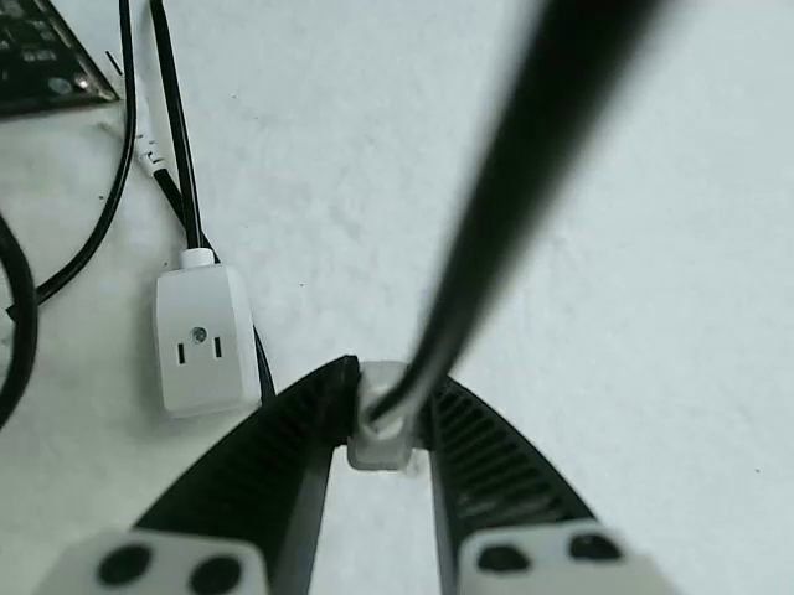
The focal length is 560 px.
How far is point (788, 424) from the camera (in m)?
0.23
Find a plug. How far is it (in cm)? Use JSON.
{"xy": [202, 310], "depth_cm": 19.0}
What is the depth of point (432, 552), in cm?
19.9
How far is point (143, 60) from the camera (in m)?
0.23
